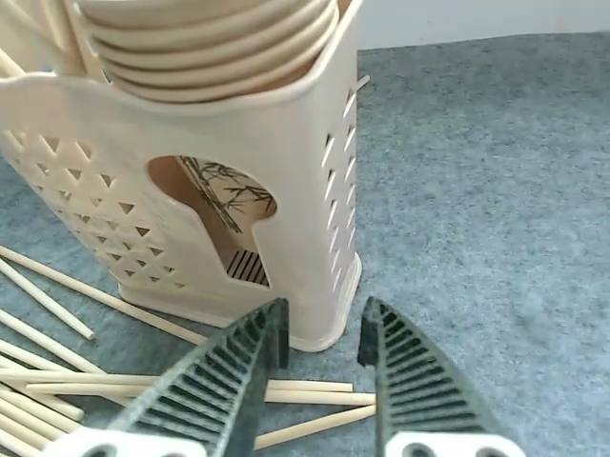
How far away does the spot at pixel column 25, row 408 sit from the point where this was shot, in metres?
0.220 metres
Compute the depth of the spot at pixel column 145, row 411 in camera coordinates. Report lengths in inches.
3.3 inches
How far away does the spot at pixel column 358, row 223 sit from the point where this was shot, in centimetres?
28.8 centimetres
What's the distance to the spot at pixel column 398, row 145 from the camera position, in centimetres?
33.6 centimetres
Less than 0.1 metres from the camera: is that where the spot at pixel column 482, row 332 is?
no
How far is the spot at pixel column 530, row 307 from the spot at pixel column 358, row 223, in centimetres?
11.3 centimetres
